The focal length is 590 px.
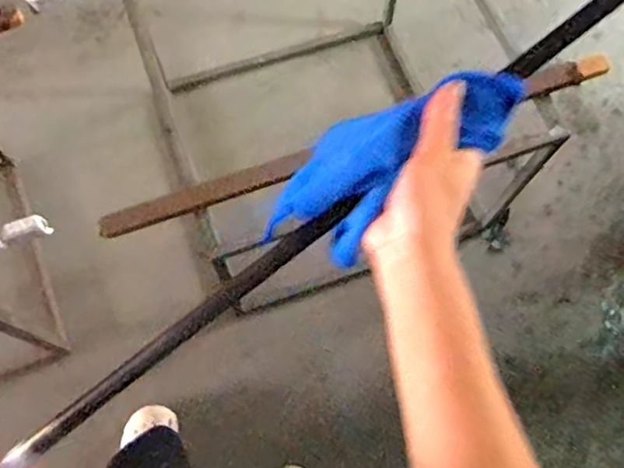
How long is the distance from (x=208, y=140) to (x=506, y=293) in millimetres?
868

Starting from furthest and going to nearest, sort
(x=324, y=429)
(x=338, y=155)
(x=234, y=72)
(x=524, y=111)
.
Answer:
(x=234, y=72) > (x=324, y=429) > (x=524, y=111) > (x=338, y=155)

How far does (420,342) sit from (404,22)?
1.407 meters

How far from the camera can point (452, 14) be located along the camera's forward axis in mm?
1572

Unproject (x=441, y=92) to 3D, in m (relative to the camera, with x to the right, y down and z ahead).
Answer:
(0.087, -0.096, 0.396)

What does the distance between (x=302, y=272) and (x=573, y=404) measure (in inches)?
26.63

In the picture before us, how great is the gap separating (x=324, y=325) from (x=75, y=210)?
0.657 metres

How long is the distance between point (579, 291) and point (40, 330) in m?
1.242

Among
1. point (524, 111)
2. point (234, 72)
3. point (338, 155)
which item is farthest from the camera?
point (234, 72)

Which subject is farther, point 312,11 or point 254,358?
point 312,11

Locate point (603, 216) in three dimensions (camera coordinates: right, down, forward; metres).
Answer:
(0.705, -0.042, 1.423)

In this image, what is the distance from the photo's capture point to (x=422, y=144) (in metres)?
0.396

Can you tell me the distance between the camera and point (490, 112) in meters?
0.406

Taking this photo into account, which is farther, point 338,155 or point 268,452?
point 268,452

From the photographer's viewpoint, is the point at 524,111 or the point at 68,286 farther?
the point at 68,286

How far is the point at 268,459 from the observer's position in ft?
4.467

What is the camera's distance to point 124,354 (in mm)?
1342

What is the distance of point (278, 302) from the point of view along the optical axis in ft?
4.606

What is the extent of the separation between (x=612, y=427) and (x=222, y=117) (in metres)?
1.184

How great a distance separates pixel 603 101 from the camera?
1.524 meters

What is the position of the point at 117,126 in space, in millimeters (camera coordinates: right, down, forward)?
(-492, -272, 1482)

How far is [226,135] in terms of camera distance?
158.8cm

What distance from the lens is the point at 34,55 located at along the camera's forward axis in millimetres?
1542
